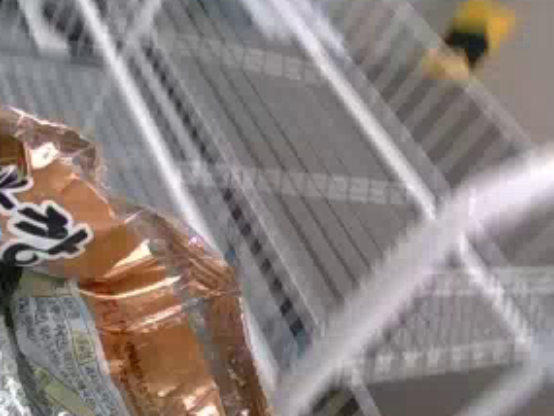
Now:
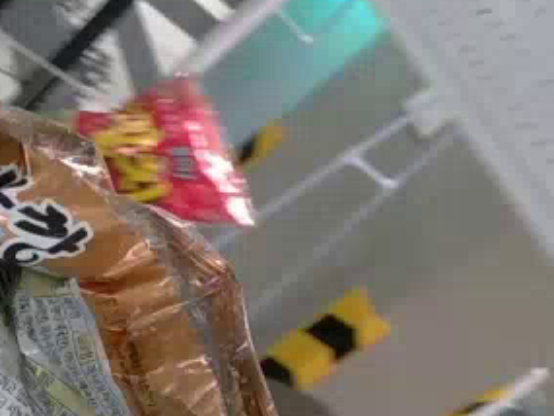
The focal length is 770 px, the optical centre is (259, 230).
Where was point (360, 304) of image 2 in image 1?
[483, 1]
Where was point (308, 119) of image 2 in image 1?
out of view
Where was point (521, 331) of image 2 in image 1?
out of view
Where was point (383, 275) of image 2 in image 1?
out of view
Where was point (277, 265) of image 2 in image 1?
[397, 1]
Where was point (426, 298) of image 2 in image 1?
out of view
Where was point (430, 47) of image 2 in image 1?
out of view
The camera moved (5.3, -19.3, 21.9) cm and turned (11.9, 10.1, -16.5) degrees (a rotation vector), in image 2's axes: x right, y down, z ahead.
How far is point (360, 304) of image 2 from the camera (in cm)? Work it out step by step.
Match in image 1: (483, 1)
Lens distortion: small
Without the rotation = (483, 1) rotated by (-11.9, -10.1, 16.5) degrees = (368, 219)
Parallax in y = 219 - 304 = -85 px
Pixels from centre = 219 - 230 = -11 px
Depth = (focal length * move down - pixels from centre * move ahead) / parallax = (770 * (-19.3) - (-11) * 21.9) / (-85) = (-14861 - (-240.9)) / (-85) = -14620.1 / (-85) = 172.0 cm
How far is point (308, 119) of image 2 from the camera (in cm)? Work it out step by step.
Match in image 1: out of view, so can't triangulate
Depth by eye ≈ 205.7 cm
